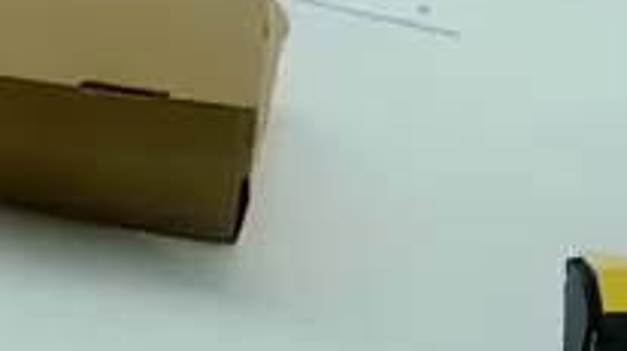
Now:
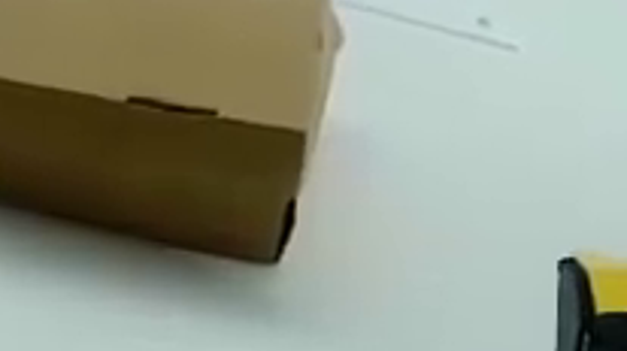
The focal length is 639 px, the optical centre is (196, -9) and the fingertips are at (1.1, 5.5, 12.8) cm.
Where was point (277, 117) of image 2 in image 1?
[227, 97]
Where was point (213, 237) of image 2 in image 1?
[171, 219]
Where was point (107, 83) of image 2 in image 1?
[62, 71]
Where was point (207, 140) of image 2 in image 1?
[160, 122]
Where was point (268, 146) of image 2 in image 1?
[220, 126]
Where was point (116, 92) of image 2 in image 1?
[70, 78]
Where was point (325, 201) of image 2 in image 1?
[279, 183]
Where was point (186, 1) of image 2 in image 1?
out of view
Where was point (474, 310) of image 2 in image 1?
[433, 284]
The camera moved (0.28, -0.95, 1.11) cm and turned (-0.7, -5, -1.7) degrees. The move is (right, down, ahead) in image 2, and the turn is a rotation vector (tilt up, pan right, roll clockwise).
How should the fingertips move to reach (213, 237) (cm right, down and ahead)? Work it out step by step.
In image 1: (171, 219)
Lens distortion: large, but it has little effect on this depth
Without the rotation = (171, 219) rotated by (0.7, 5, 1.7) degrees = (220, 210)
Shift in y = 210 - 237 = -27 px
Pixels from centre = 210 - (-9) = 219 px
Depth = (focal length × move down - pixels from centre × move ahead) / shift = (639 × (-0.95) - 219 × 1.11) / (-27) = (-607.05 - 243.09) / (-27) = -850.14 / (-27) = 31.5 cm
Right of the camera ≈ 0.9 cm
Down from the camera ≈ 12.8 cm
From the fingertips = (right, down, depth) - fingertips = (0.9, 12.8, 31.5) - (1.1, 5.5, 12.8) = (-0.2, 7.3, 18.7) cm
Is that point where the fingertips would close? no
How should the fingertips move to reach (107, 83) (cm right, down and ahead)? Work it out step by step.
In image 1: (62, 71)
Lens distortion: small
Without the rotation = (62, 71) rotated by (0.7, 5, 1.7) degrees = (117, 59)
Shift in y = 59 - 83 = -24 px
Pixels from centre = 59 - (-9) = 68 px
Depth = (focal length × move down - pixels from centre × move ahead) / shift = (639 × (-0.95) - 68 × 1.11) / (-24) = (-607.05 - 75.48) / (-24) = -682.53 / (-24) = 28.4 cm
Right of the camera = (x - centre x) × depth / focal length = (107 - 196) × 28.4 / 639 = -4.0 cm
Down from the camera = (y - centre y) × depth / focal length = (83 - (-9)) × 28.4 / 639 = 4.1 cm
From the fingertips = (right, down, depth) - fingertips = (-4.0, 4.1, 28.4) - (1.1, 5.5, 12.8) = (-5.1, -1.4, 15.6) cm
Is that point where the fingertips would close? no
